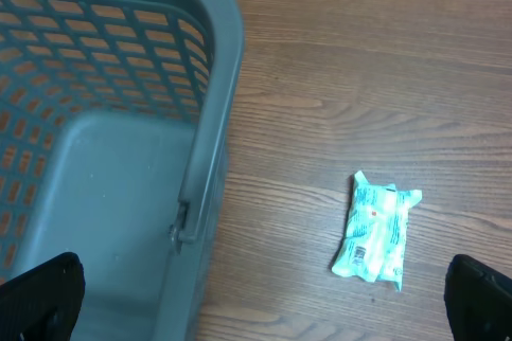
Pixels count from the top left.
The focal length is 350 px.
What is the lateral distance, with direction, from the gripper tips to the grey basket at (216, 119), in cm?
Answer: My estimate is 2.3 cm to the left.
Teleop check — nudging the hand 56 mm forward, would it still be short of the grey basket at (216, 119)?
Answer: Yes.
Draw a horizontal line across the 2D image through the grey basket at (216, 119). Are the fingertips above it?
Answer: No.
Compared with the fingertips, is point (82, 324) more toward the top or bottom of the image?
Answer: Point (82, 324) is closer to the bottom edge than the fingertips.
